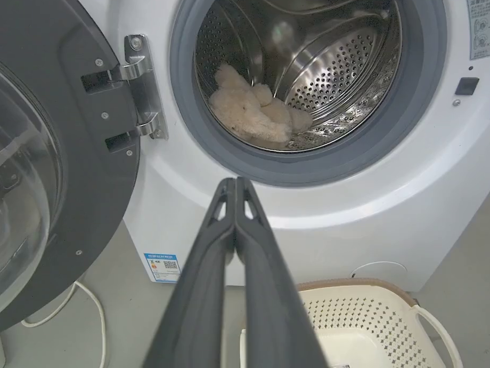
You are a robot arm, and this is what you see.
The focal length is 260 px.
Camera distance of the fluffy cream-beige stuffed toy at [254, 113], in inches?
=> approximately 19.3 in
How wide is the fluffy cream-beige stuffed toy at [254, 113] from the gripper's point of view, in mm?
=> approximately 167 mm
